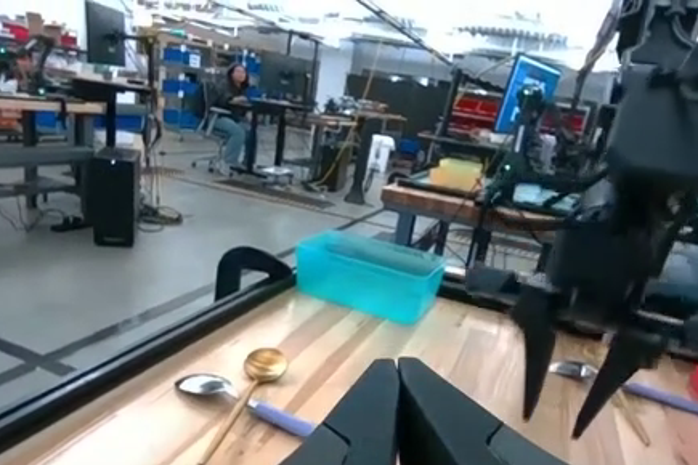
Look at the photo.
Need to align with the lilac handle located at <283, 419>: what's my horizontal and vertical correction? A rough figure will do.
7 centimeters left, 18 centimeters down
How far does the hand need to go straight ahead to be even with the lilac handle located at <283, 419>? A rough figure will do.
About 25 centimeters
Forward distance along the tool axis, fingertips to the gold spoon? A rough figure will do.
About 33 centimeters
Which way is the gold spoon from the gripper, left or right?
Left
